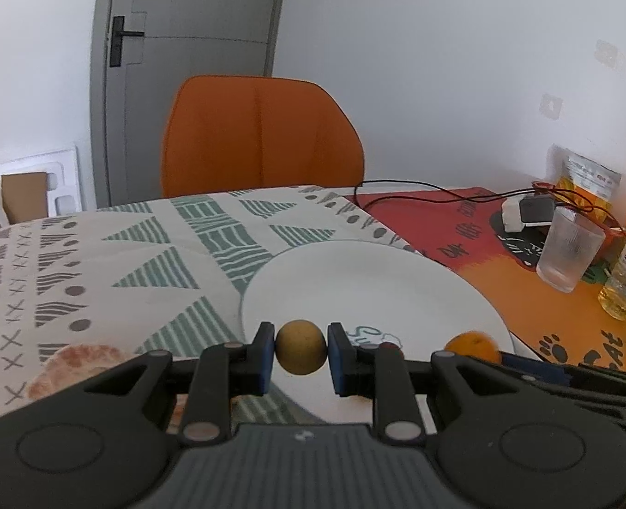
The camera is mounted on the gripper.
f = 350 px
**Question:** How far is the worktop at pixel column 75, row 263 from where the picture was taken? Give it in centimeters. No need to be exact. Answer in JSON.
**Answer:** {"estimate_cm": 28}

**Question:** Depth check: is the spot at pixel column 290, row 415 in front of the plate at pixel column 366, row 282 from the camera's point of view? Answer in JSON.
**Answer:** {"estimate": true}

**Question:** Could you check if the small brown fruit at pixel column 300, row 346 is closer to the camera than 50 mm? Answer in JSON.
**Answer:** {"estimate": false}

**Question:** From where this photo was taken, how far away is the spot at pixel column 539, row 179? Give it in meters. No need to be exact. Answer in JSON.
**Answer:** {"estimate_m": 0.66}

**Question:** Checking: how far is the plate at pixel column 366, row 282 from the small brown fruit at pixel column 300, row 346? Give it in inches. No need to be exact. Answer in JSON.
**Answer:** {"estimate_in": 7}

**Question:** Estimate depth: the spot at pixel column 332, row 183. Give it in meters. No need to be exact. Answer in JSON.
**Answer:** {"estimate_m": 0.79}

